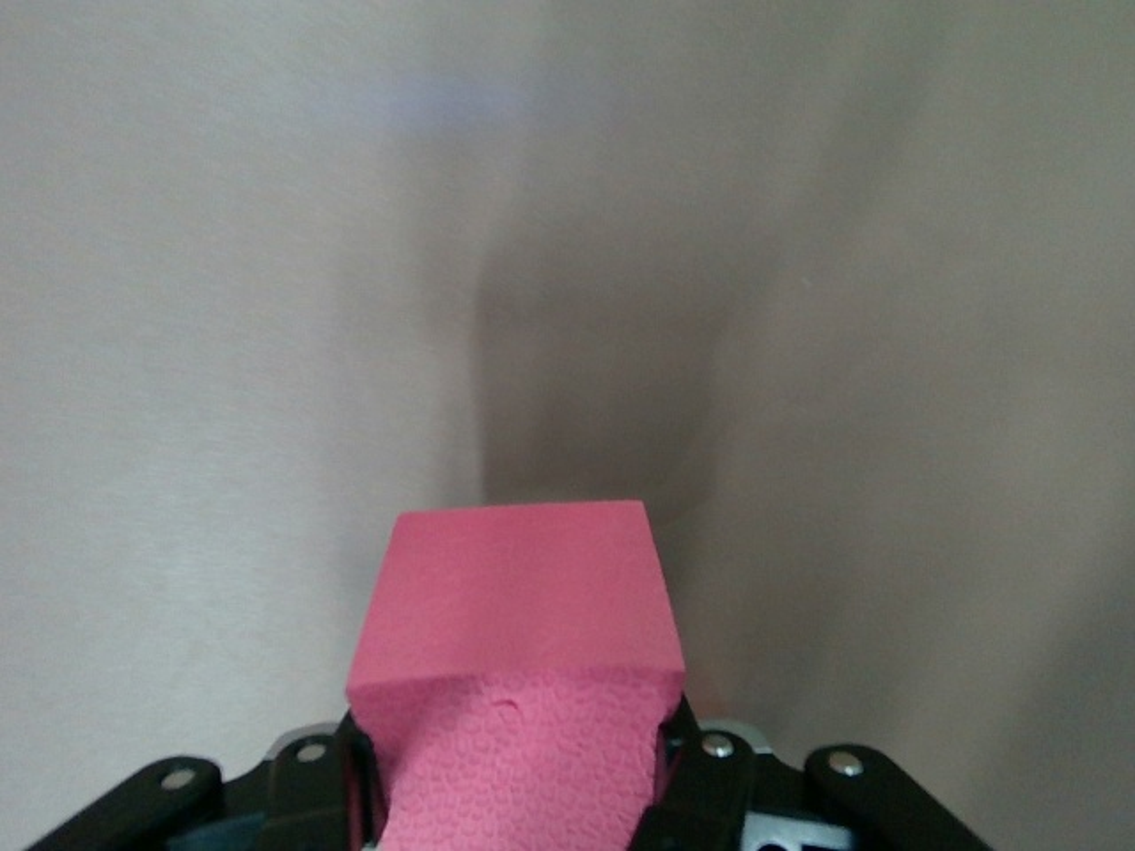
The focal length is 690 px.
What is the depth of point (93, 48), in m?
0.163
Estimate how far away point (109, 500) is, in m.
0.205
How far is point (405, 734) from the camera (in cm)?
12.0
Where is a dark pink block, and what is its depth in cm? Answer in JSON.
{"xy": [515, 683], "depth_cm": 11.9}
